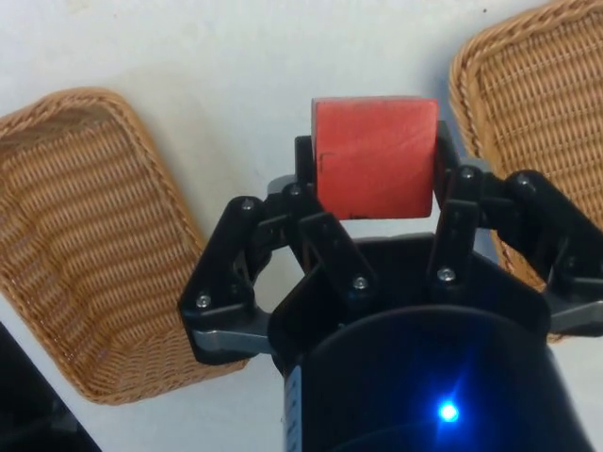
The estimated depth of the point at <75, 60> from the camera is 49 centimeters.
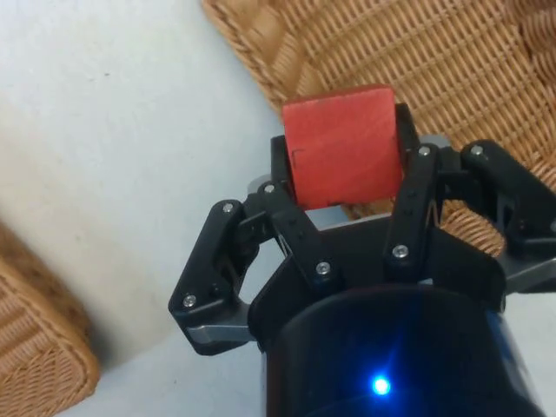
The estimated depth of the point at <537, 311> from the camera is 46 centimeters.
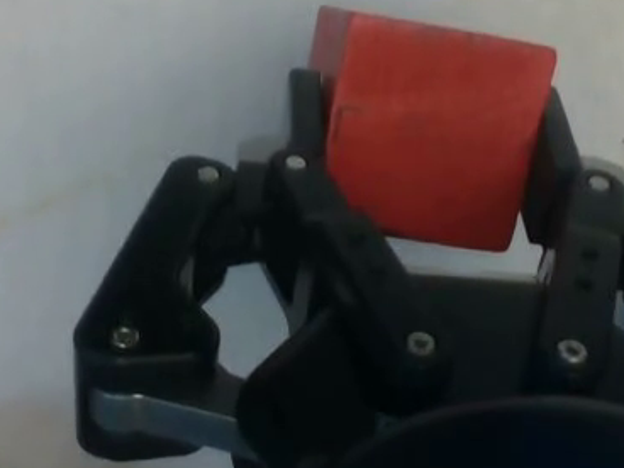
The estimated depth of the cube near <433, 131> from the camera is 20 centimeters.
